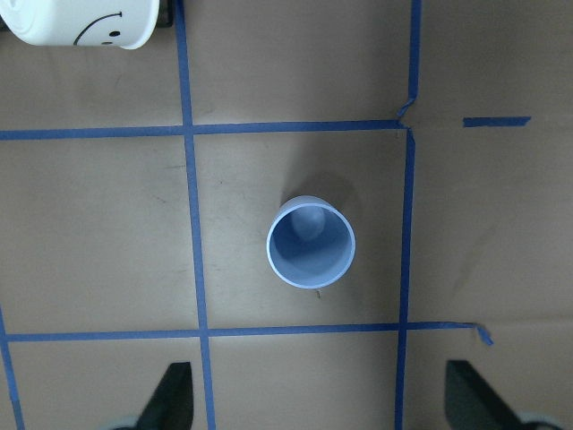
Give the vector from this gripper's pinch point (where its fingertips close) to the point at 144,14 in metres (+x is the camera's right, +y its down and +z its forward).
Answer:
(-0.126, -0.215, 0.164)

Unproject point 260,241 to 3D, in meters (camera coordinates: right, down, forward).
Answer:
(-0.035, 0.031, 0.476)

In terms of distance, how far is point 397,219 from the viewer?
0.473 m

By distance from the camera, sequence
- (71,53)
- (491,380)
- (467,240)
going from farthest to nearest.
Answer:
(491,380), (467,240), (71,53)

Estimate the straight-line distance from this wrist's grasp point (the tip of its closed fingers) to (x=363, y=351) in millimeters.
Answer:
375

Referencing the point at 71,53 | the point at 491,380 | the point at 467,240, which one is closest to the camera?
the point at 71,53

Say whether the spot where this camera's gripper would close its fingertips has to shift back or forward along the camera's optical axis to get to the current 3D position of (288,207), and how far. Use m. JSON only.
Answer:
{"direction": "forward", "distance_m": 0.223}

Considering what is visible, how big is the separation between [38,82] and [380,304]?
0.449 meters

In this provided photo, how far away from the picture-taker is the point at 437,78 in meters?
0.437

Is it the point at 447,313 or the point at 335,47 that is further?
the point at 447,313

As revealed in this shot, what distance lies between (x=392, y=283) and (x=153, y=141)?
1.036ft

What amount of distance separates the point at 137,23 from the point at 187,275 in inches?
10.68

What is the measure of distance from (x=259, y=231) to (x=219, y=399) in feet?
0.739

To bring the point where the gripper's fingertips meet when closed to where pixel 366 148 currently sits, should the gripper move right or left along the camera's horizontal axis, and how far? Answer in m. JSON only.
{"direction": "right", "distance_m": 0.072}

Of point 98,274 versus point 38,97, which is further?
point 98,274

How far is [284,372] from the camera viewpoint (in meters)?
0.515

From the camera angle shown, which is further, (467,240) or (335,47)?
(467,240)

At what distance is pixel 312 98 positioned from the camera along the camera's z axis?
1.443ft

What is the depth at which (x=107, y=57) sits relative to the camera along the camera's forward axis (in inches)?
16.77

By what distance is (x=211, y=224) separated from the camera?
1.540 ft

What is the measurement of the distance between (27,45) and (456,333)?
1.889 ft

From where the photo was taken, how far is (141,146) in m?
0.447

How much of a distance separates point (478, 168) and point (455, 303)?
16.2 centimetres

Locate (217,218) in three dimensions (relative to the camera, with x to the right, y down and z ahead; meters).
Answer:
(-0.083, 0.004, 0.468)

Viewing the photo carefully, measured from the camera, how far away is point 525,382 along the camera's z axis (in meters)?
0.524

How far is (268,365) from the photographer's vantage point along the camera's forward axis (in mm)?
512

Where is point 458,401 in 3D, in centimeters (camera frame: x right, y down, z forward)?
(5.5, 6.1, 13.4)
